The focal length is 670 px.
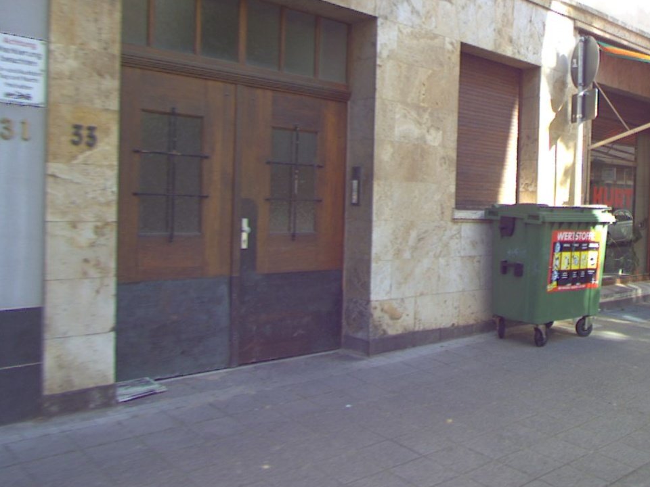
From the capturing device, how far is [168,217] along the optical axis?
5177mm

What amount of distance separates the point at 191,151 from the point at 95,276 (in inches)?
47.5

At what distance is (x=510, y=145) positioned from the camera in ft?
24.5

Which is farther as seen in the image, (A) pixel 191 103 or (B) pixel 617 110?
(B) pixel 617 110

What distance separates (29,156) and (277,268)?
2.17 m

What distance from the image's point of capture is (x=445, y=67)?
248 inches

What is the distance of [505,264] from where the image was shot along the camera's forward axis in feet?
21.2

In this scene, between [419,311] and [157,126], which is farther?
[419,311]

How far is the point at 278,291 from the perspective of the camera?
5.78 m

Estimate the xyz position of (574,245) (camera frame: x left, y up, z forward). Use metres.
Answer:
(-2.43, -0.03, 6.32)

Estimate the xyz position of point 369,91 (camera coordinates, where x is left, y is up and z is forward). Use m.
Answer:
(-0.39, 1.29, 5.89)

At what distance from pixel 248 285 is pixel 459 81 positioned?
277 cm

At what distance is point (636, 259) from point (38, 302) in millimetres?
8067

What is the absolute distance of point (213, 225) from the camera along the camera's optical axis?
5.41m

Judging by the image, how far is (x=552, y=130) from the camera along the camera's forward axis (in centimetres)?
744

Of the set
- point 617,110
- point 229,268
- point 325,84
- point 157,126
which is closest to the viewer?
point 157,126

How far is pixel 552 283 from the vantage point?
624 cm

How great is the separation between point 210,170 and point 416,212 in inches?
75.7

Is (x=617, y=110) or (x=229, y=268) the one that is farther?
(x=617, y=110)

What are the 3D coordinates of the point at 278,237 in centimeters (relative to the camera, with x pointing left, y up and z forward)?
(38, 5, 578)

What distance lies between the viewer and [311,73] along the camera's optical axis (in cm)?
675

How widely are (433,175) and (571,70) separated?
2.60 m

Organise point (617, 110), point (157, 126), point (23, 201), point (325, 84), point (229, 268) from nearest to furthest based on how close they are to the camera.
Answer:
point (23, 201)
point (157, 126)
point (229, 268)
point (325, 84)
point (617, 110)
